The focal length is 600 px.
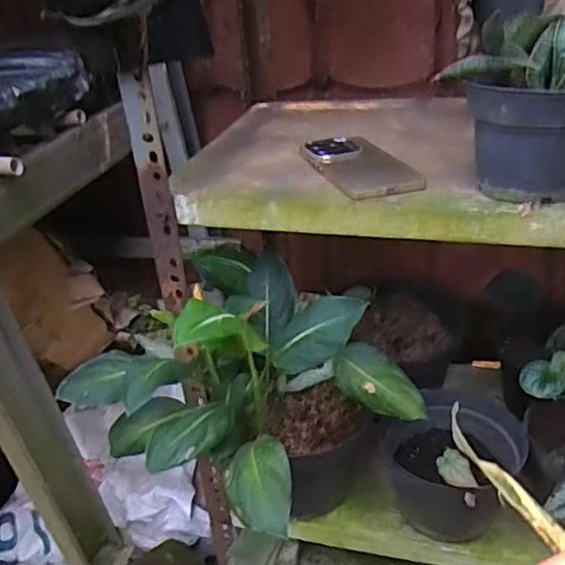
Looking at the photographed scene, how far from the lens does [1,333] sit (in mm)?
693

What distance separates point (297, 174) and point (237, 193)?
0.236 ft

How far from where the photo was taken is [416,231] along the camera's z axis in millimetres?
536

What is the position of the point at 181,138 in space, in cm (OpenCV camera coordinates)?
(-16.9, -24.1, 100.1)

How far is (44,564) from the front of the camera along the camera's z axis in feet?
3.42

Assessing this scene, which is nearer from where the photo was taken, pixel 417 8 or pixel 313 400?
pixel 313 400

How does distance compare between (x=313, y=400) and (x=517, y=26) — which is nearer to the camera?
(x=517, y=26)

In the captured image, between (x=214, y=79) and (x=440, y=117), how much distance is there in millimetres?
461

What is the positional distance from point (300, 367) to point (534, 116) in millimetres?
282

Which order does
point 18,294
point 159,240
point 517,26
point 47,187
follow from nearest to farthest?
point 517,26 < point 159,240 < point 47,187 < point 18,294

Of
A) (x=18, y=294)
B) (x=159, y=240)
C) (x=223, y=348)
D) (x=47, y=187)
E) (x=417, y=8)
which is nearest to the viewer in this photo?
(x=159, y=240)

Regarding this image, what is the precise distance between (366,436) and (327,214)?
0.36 metres

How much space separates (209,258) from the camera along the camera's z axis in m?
0.64

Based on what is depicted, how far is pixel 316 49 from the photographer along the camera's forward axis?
38.55 inches

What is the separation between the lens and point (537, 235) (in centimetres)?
51.2

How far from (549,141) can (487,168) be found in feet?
0.20

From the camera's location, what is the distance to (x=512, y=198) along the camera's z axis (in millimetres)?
511

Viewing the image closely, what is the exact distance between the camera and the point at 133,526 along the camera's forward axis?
943mm

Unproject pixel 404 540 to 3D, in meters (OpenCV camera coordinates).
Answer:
(0.154, 0.324, 0.750)

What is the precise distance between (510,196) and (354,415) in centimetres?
38.0

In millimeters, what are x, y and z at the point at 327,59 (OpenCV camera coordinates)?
(74, -365, 980)

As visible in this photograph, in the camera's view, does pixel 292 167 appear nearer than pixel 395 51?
Yes

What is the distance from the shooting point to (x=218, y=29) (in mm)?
1032
